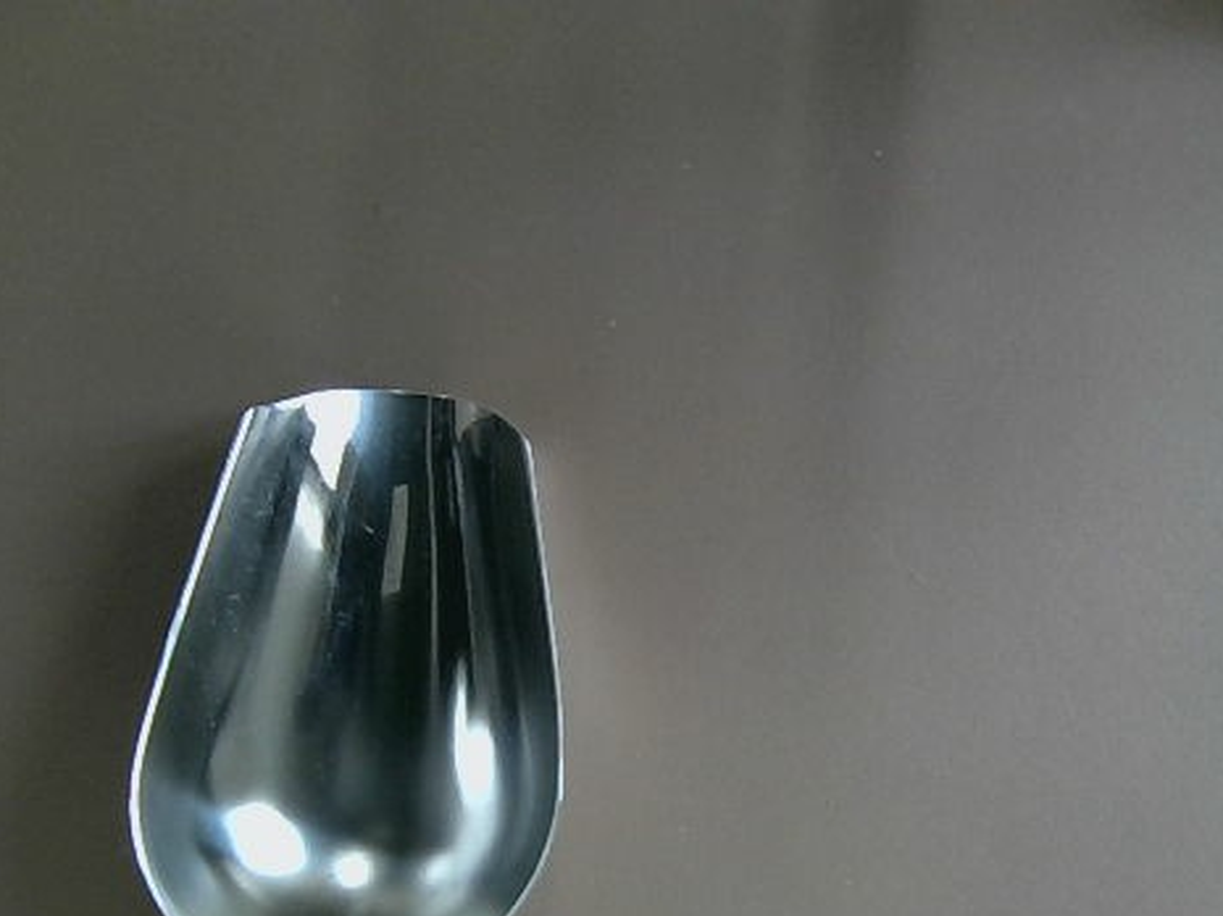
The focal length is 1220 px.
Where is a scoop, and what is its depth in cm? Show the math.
Pixel: (345, 769)
Endpoints: (134, 771), (535, 871)
Size in the image = √((535 - 134)² + (871 - 771)²) = 413 px
True size ≈ 9.2 cm
Distance from the camera = focal length · true size / size in the image = 1220 · 9.2 / 413 = 27.2 cm
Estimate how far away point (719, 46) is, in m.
0.314
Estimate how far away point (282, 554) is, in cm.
29.5
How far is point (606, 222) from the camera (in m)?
0.314
